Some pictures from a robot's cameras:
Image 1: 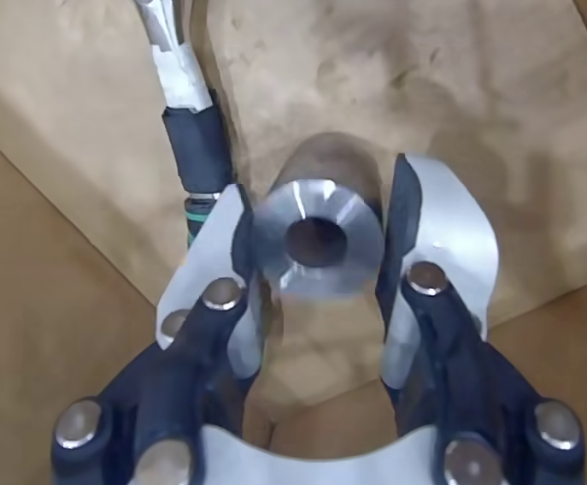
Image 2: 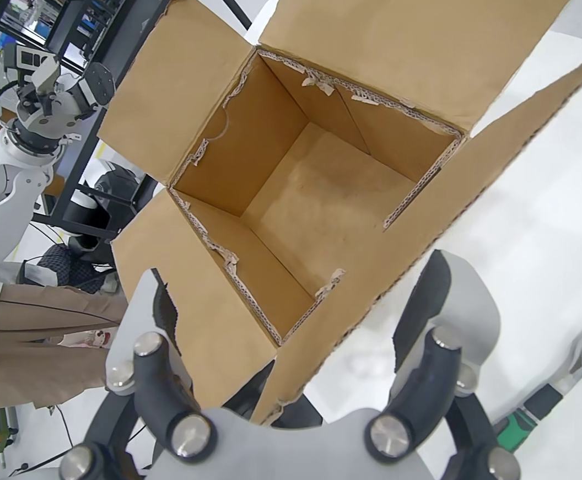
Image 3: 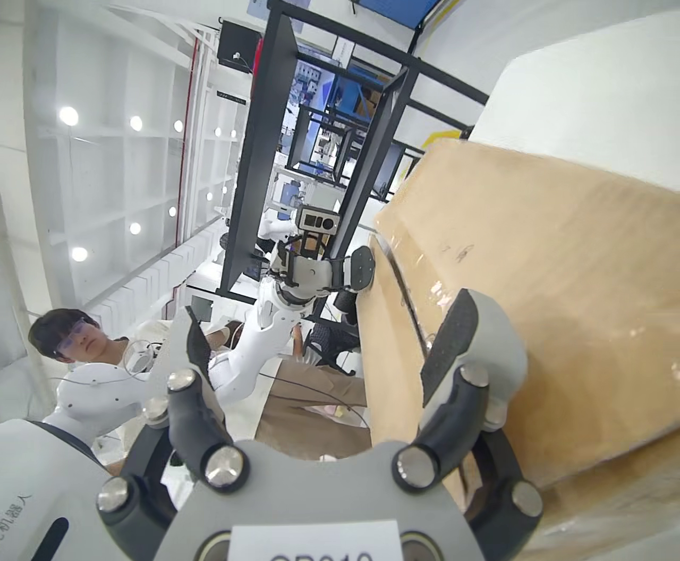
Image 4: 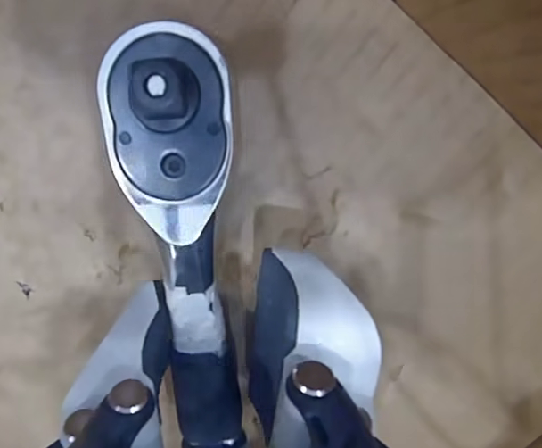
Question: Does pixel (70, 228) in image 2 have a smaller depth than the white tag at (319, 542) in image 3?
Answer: No.

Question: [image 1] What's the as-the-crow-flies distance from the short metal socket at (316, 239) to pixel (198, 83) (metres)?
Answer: 0.071 metres.

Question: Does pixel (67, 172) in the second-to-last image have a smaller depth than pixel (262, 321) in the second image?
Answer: No.

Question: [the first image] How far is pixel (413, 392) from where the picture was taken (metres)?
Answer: 0.084 metres.

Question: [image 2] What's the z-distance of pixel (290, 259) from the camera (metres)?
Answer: 0.434 metres.

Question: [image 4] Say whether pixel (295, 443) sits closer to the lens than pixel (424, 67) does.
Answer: Yes.

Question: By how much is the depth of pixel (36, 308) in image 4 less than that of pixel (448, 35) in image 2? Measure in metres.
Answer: 0.080 metres.

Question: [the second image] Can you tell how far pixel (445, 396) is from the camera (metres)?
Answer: 0.062 metres.

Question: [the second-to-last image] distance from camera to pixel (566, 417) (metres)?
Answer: 0.086 metres.

